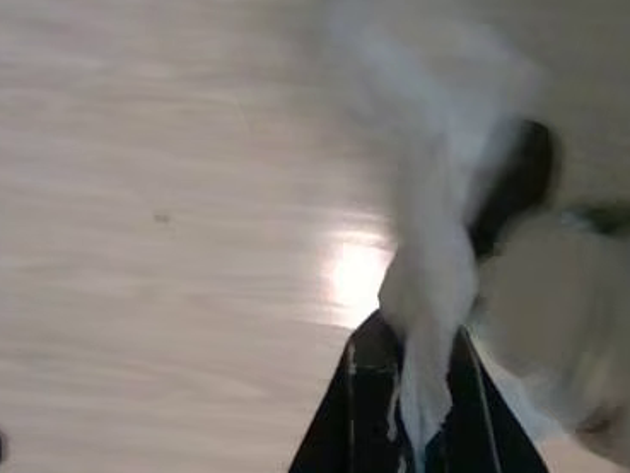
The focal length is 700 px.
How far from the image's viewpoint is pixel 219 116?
575 millimetres

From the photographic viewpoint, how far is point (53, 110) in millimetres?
591

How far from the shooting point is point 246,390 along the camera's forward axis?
628 millimetres

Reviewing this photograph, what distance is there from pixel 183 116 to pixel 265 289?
161mm

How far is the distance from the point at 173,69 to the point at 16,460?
381 mm

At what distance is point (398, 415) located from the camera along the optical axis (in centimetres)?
7.8

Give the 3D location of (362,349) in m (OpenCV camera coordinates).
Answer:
(0.006, 0.014, 0.088)

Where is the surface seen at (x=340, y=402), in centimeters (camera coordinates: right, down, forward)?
(0.3, 1.9, 8.1)

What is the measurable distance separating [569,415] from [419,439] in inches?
7.48

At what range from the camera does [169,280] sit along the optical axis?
2.016 feet

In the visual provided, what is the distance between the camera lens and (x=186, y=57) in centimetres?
57.0

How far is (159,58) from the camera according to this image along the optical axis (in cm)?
57.3

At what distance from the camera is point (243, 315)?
611mm

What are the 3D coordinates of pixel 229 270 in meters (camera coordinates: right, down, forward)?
(-0.074, 0.029, 0.604)

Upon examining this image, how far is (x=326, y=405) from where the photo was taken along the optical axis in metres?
0.08
